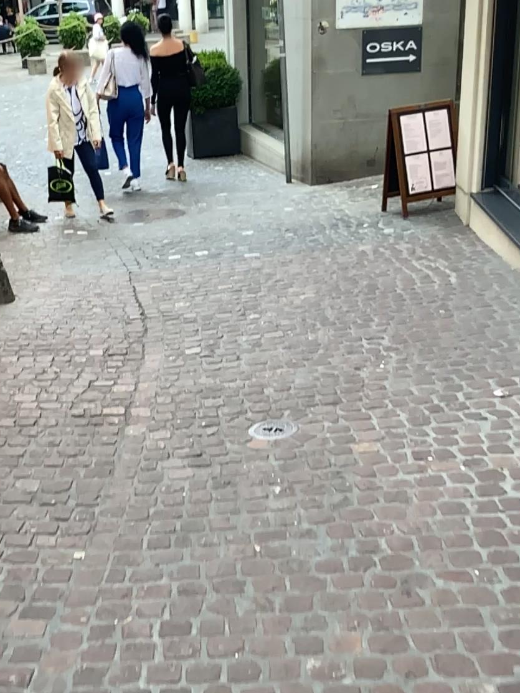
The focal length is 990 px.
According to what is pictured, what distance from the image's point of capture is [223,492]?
11.6ft

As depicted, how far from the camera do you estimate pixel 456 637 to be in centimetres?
260

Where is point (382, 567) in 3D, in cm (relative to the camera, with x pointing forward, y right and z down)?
(297, 37, 66)

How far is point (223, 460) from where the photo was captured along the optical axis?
3797mm

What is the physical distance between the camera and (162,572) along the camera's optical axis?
3.00 m

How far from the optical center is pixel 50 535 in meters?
3.25

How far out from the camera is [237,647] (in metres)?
2.60

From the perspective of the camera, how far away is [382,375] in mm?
4595

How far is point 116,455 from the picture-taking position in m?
3.88

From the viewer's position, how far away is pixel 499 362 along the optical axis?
15.3 ft
